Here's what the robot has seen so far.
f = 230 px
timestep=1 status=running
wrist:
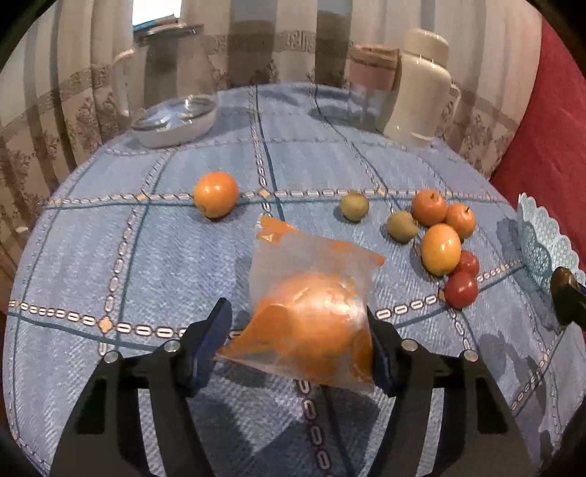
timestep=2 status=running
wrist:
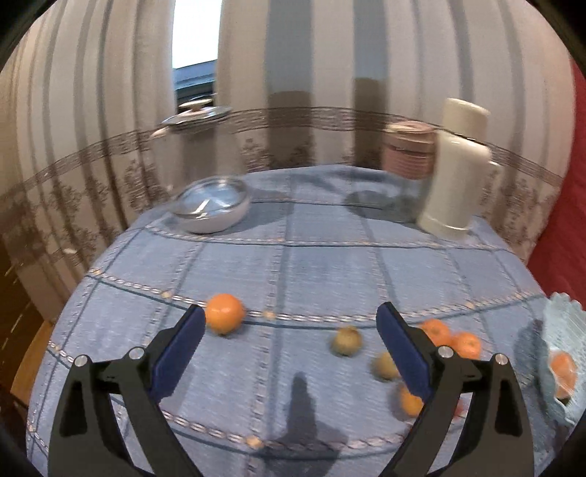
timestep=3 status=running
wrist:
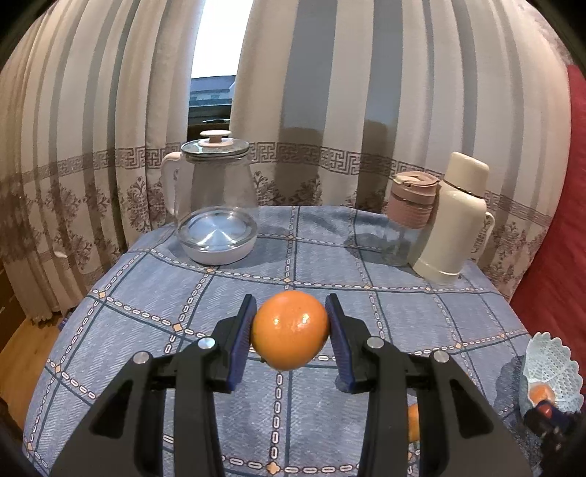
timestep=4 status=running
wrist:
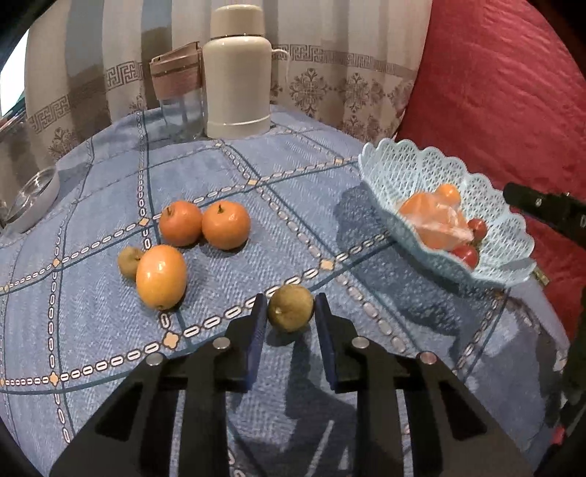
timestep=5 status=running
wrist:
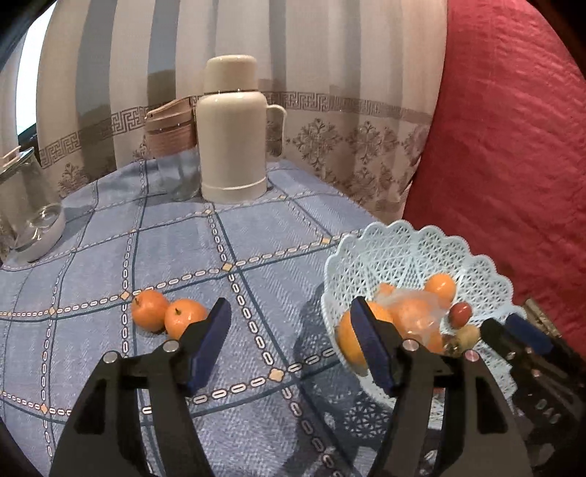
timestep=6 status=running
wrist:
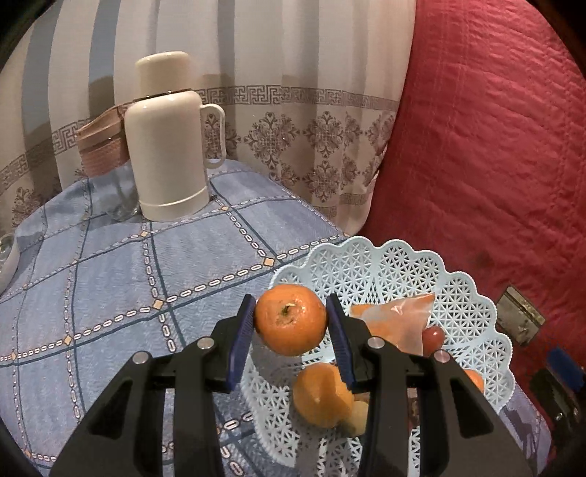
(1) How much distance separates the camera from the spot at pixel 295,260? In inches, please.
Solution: About 9.9 inches.
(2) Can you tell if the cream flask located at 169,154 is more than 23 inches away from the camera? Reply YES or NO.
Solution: NO.
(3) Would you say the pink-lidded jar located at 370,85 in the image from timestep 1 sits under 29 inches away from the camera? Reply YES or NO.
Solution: YES.
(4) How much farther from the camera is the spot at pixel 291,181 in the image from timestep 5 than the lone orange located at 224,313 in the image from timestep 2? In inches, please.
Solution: 9.3 inches.
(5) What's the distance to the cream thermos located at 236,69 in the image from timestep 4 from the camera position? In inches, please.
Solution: About 10.4 inches.
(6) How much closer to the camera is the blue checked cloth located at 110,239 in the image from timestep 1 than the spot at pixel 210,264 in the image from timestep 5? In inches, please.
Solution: 3.8 inches.
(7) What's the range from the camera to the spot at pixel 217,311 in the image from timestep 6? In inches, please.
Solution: About 7.6 inches.
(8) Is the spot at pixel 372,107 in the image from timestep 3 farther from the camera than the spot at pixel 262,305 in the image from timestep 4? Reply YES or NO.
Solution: YES.
